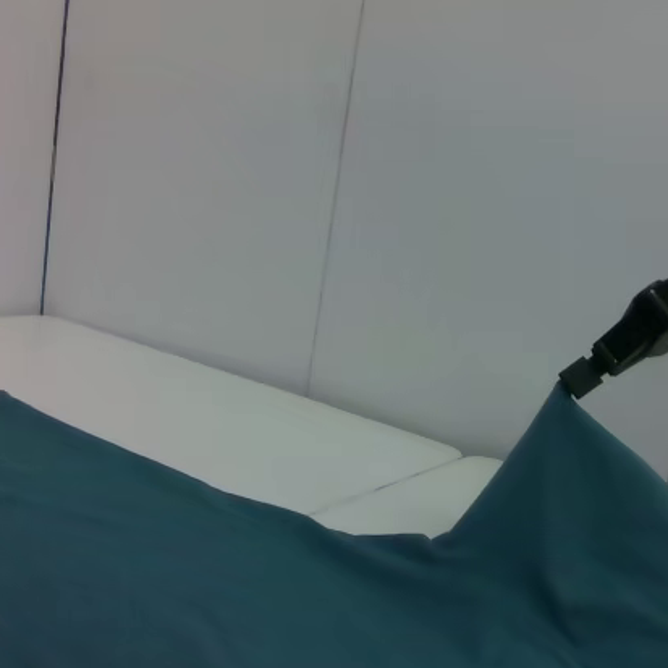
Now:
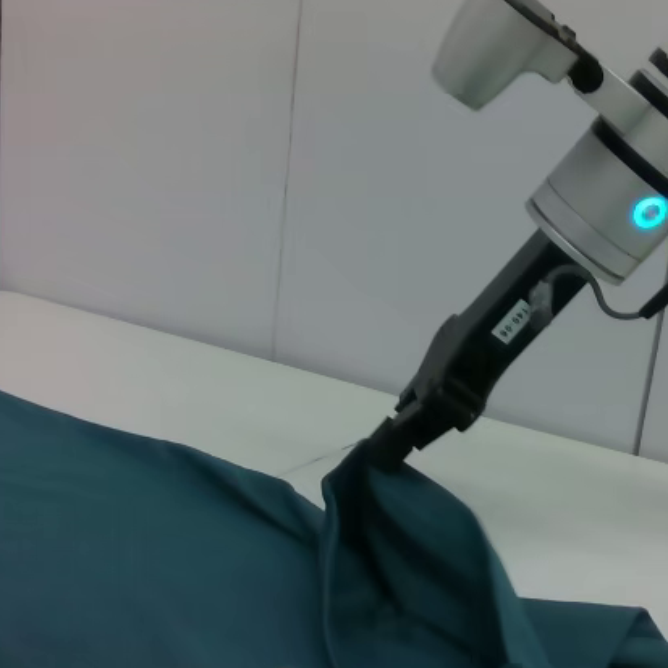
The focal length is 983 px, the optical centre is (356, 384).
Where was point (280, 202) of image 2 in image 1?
[323, 245]
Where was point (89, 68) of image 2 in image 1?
[145, 107]
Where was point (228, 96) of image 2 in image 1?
[278, 140]
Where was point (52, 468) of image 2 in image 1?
[97, 494]
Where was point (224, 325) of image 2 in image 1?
[260, 361]
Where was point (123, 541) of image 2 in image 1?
[165, 569]
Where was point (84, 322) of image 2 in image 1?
[125, 351]
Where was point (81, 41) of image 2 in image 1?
[139, 80]
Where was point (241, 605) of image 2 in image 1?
[279, 640]
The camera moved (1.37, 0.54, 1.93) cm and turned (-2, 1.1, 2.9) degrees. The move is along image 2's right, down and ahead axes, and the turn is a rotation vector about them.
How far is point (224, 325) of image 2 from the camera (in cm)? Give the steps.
Match in image 1: (260, 361)
Lens distortion: small
Corrected for the turn = (260, 361) rotated by (2, -1.1, -2.9) degrees = (239, 332)
Disparity in x = 239 − 224 = 15 px
Pixels from centre = 239 − 356 = -117 px
Depth = (focal length × move right − pixels from centre × move ahead) ÷ disparity = (983 × 1.37 − (-117) × 1.93) ÷ 15 = (1346.71 − (-225.81)) ÷ 15 = 1572.52 ÷ 15 = 104.8 cm
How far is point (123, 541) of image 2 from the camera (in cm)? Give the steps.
Match in image 1: (165, 569)
Lens distortion: small
Corrected for the turn = (165, 569) rotated by (2, -1.1, -2.9) degrees = (155, 544)
Disparity in x = 155 − 123 = 32 px
Pixels from centre = 155 − 356 = -201 px
Depth = (focal length × move right − pixels from centre × move ahead) ÷ disparity = (983 × 1.37 − (-201) × 1.93) ÷ 32 = (1346.71 − (-387.93)) ÷ 32 = 1734.64 ÷ 32 = 54.2 cm
